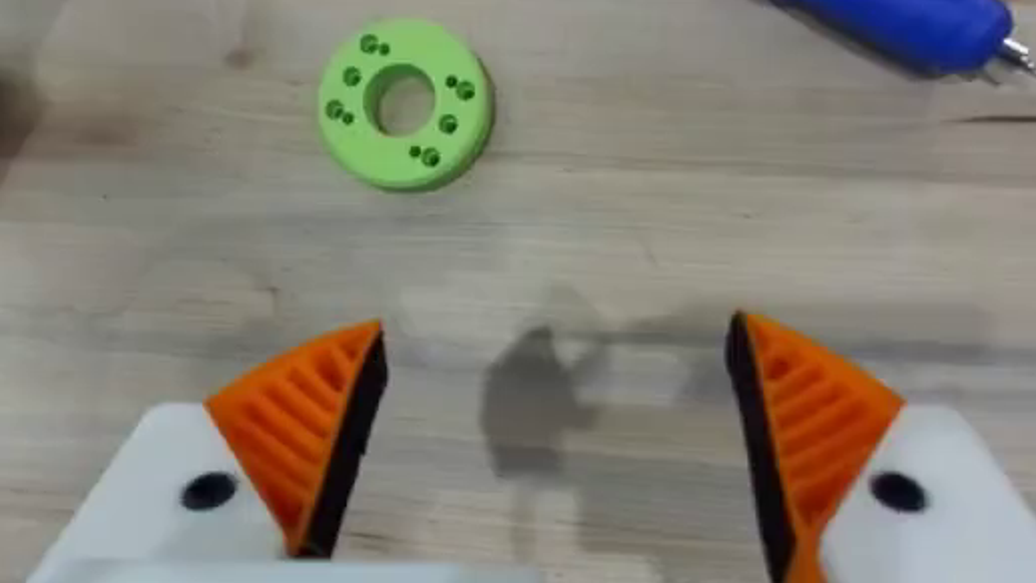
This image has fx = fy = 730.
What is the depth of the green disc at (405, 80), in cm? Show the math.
True size ≈ 9.0 cm
Edges: (405, 19), (405, 191)
Size in pixels = 191 − 19 = 172 px
Distance from the camera = focal length × true size / size in pixels = 730 × 9.0 / 172 = 38.2 cm
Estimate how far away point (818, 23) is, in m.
0.375
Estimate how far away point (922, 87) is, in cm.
36.8
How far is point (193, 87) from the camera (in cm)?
41.2
